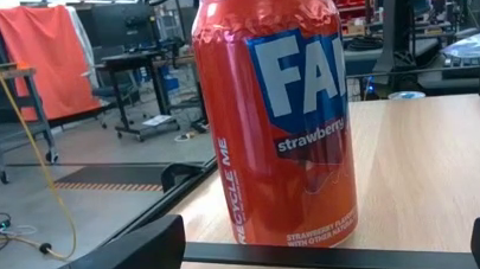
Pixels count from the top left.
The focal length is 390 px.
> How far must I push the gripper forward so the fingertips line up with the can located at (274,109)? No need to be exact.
About 6 cm
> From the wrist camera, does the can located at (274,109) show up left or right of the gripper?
Left
